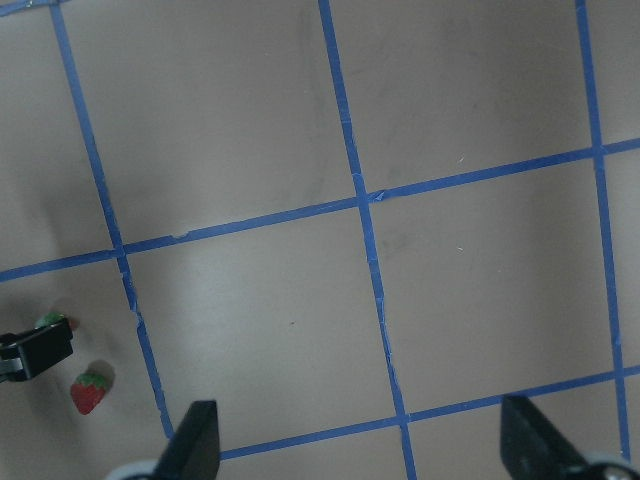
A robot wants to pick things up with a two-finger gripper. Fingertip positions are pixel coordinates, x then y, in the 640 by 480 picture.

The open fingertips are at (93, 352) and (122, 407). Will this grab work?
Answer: No

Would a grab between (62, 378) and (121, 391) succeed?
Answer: Yes

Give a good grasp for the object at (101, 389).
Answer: [[78, 352], [102, 425]]

